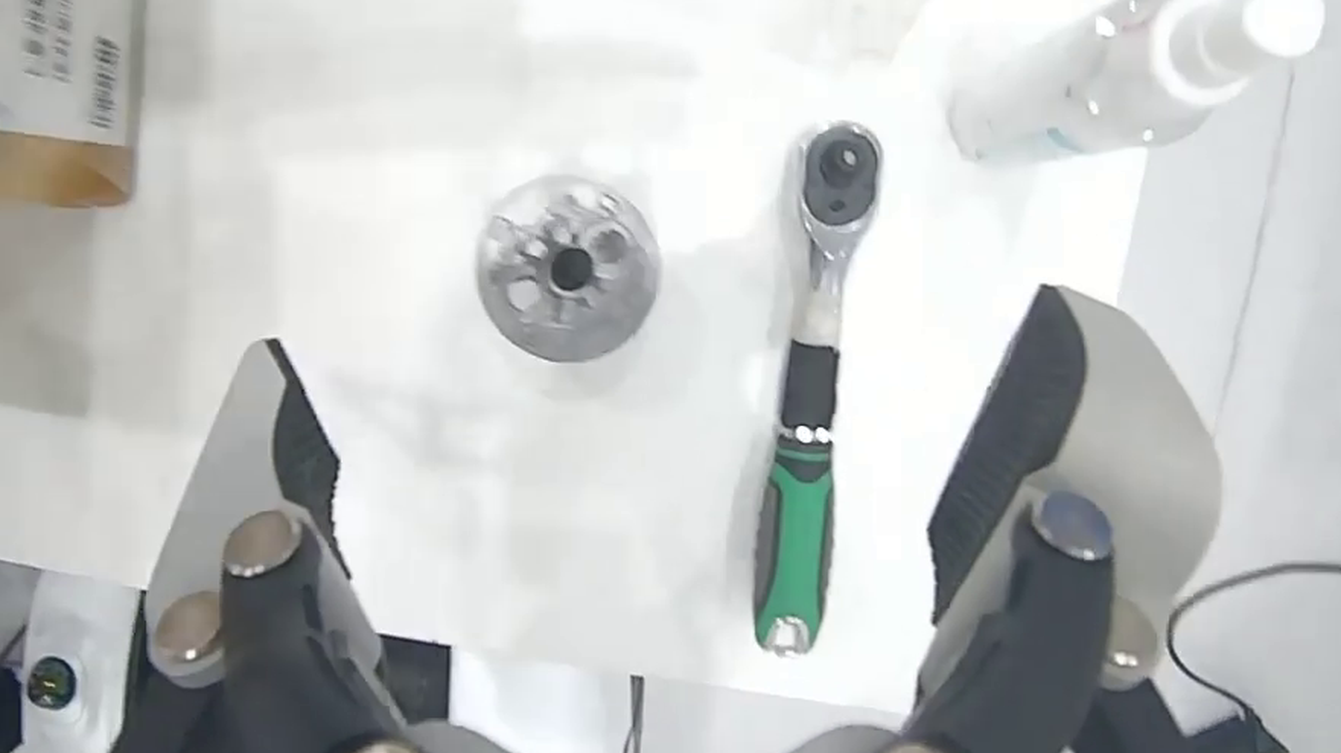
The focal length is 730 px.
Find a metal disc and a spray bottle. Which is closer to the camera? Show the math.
Metal disc: pixel (527, 294), depth ≈ 23.3 cm
Spray bottle: pixel (1072, 90), depth ≈ 18.3 cm
Depths: 18.3 < 23.3
Closer: spray bottle
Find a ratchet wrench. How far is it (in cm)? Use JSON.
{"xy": [792, 530], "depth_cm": 27.8}
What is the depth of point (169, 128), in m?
0.289
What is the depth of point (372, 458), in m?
0.302
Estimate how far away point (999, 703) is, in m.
0.065
